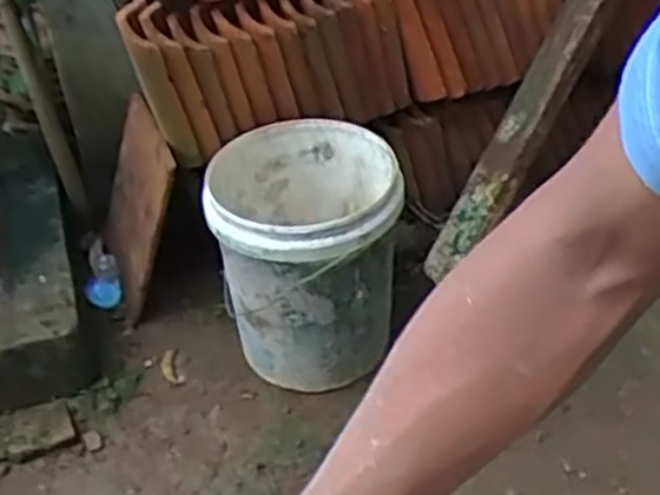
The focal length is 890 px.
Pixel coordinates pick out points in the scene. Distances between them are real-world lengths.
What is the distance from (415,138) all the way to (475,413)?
1.32 meters

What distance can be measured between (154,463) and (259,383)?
21.5cm

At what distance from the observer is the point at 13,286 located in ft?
5.07

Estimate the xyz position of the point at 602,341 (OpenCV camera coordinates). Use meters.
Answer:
(0.121, 0.042, 0.397)

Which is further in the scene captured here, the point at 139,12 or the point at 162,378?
the point at 162,378

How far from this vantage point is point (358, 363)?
1477 millimetres

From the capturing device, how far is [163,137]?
1.48 m

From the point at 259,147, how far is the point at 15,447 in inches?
24.70

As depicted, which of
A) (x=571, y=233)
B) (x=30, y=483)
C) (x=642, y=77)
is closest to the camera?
(x=642, y=77)

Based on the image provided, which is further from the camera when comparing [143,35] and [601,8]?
[601,8]

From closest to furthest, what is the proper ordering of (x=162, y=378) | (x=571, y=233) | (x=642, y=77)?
(x=642, y=77) < (x=571, y=233) < (x=162, y=378)

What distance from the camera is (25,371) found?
4.796 feet

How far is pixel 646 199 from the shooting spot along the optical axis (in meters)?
0.35

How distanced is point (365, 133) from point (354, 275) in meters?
0.26

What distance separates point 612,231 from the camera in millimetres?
364

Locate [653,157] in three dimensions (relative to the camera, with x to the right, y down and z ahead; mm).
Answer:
(116, -32, 322)

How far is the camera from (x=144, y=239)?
1.49 m

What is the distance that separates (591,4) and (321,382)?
0.84 meters

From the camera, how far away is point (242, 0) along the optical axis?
55.54 inches

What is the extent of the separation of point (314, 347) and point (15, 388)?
506 millimetres

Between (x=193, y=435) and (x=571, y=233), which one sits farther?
(x=193, y=435)

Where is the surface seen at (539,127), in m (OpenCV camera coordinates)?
(0.381, -0.218, 1.628)

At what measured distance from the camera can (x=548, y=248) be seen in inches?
15.15
